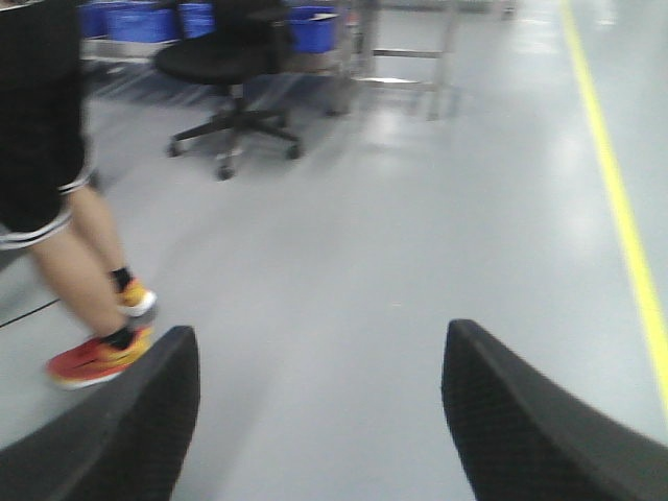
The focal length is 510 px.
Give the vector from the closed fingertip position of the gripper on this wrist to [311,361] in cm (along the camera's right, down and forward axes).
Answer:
(-3.3, 33.0, 127.5)

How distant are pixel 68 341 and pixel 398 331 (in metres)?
0.944

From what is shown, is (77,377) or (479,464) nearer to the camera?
(479,464)

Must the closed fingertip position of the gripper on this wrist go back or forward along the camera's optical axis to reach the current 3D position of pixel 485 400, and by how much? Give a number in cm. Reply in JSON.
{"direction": "back", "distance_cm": 2.5}

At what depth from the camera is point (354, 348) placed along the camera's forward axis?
1.430 m

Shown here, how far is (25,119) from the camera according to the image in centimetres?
96.1

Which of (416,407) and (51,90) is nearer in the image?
(51,90)

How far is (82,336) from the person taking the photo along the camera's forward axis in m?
1.500

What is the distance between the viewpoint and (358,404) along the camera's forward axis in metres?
1.279

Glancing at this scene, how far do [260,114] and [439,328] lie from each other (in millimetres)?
1503

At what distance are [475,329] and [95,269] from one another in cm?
128.9

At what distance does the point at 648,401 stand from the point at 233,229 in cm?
137.1

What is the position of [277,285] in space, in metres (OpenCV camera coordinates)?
(-0.149, 0.184, 1.656)

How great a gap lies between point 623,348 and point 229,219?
135.2 centimetres

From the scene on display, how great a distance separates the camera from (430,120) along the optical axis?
8.798 ft

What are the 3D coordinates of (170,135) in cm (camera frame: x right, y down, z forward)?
(-77.2, -47.0, 261.1)

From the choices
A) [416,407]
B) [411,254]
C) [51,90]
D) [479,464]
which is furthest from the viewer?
[411,254]

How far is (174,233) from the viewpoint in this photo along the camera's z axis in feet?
6.270

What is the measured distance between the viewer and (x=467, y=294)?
1592 millimetres

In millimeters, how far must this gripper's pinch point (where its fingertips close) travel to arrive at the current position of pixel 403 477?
1140

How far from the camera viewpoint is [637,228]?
1854 millimetres

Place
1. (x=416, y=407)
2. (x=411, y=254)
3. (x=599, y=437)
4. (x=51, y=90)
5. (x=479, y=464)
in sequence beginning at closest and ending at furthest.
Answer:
1. (x=599, y=437)
2. (x=479, y=464)
3. (x=51, y=90)
4. (x=416, y=407)
5. (x=411, y=254)

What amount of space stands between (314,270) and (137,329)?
57.8 centimetres

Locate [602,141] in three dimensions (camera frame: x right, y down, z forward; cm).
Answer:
(129.6, -40.4, 242.2)

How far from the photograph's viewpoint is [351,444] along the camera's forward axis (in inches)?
46.97

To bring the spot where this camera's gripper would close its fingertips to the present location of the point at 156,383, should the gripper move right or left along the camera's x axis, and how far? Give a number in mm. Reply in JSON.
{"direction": "left", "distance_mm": 30}
